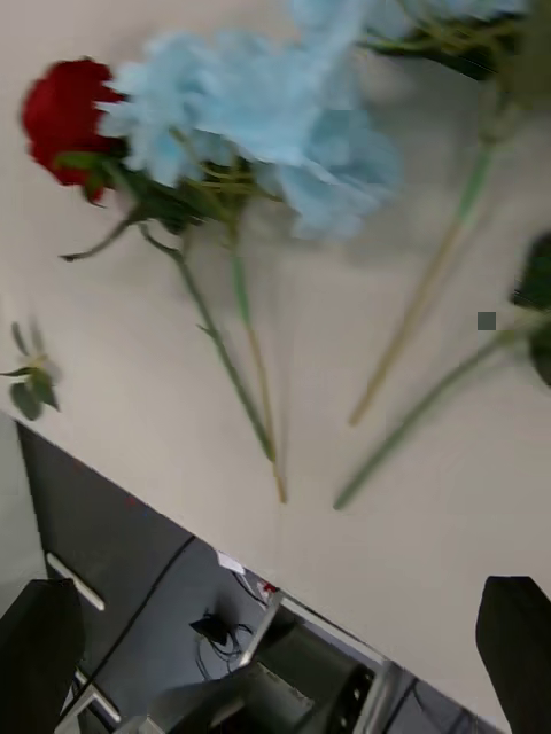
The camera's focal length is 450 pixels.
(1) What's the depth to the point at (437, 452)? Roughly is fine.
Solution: The point at (437, 452) sits about 0.26 m away.
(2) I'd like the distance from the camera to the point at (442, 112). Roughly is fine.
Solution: It's 0.21 m away.
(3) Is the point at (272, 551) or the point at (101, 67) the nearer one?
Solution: That would be the point at (101, 67).
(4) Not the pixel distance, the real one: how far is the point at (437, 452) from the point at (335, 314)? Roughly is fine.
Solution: Roughly 0.10 m.
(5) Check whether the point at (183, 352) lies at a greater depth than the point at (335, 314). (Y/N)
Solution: Y.
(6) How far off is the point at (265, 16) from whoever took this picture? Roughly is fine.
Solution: It's roughly 0.26 m from the lens.
